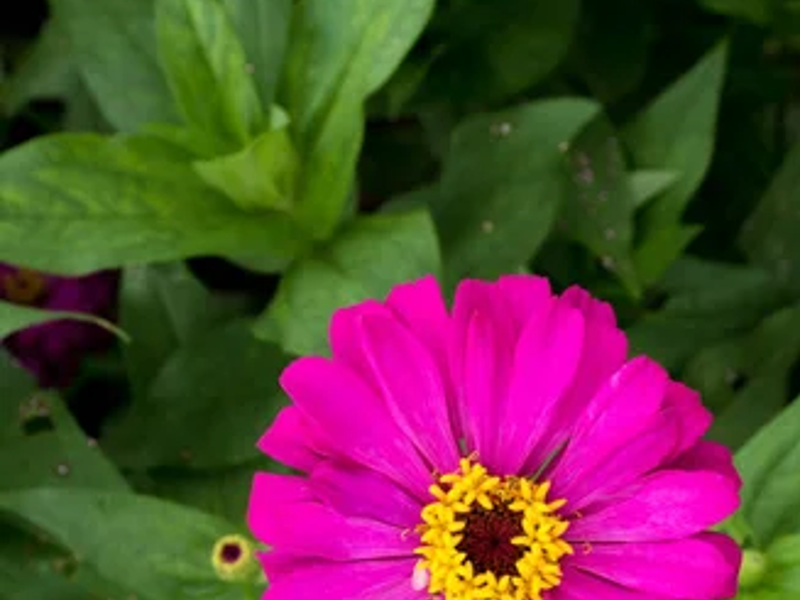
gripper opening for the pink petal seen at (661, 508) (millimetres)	8
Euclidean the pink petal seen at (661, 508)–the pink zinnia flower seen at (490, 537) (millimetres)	23
